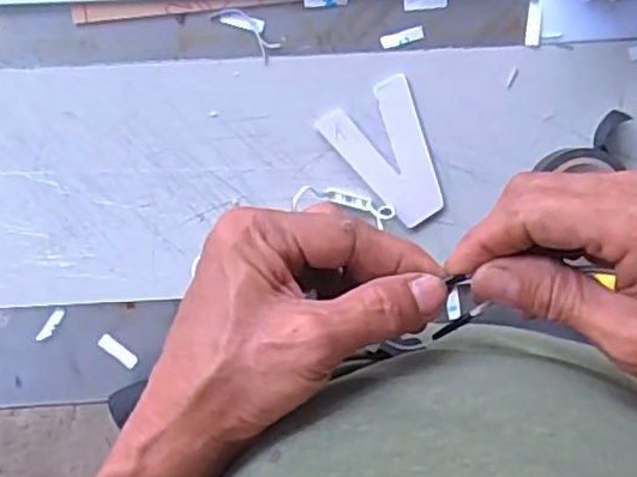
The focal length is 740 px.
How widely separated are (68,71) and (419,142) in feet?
0.68

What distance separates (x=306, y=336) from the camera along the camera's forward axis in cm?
26.4

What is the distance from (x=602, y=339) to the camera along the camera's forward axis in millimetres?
271

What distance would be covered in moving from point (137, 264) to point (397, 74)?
18.8 centimetres

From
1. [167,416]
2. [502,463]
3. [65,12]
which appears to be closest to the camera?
[502,463]

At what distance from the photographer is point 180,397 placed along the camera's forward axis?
0.885 ft

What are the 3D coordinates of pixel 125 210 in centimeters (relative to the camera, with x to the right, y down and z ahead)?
(-11.3, -1.6, 43.5)

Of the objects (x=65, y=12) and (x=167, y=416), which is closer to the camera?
(x=167, y=416)

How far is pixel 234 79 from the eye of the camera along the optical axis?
427 mm

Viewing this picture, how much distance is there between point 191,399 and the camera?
26.6 cm

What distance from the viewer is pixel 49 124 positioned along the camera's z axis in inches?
16.86

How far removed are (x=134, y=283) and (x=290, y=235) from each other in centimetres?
17.9

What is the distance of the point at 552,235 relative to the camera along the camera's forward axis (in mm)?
270

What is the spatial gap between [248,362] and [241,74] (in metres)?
0.21

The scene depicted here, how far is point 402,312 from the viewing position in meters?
0.29

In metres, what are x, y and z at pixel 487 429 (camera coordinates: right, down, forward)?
(0.060, 0.068, 0.259)

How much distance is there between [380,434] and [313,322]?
47 millimetres

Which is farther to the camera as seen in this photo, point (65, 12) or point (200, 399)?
point (65, 12)

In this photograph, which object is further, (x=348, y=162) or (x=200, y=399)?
(x=348, y=162)

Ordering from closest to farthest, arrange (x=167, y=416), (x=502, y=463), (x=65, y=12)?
1. (x=502, y=463)
2. (x=167, y=416)
3. (x=65, y=12)

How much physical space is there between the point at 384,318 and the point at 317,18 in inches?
8.51

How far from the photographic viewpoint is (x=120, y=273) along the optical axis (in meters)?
0.44

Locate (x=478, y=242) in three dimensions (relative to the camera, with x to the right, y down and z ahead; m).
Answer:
(0.063, 0.002, 0.290)
